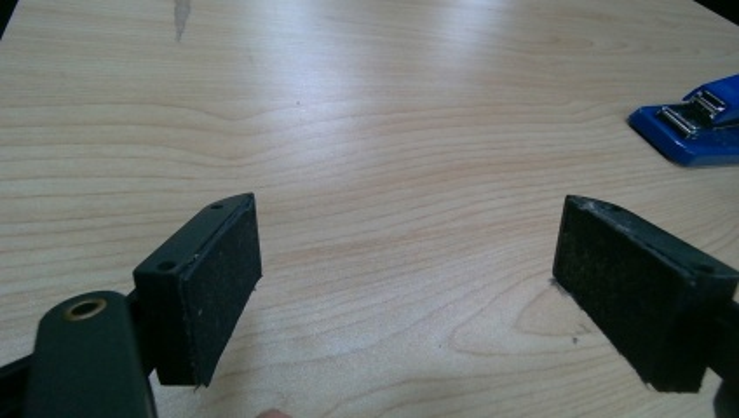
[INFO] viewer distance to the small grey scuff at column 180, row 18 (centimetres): 21.0
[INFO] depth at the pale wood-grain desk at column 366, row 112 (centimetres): 19.4
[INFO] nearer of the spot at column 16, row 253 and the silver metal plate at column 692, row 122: spot at column 16, row 253
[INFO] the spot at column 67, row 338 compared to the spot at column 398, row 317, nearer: spot at column 67, row 338
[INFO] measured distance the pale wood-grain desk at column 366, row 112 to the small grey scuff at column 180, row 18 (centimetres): 12.0
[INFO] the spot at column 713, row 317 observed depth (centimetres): 6.2
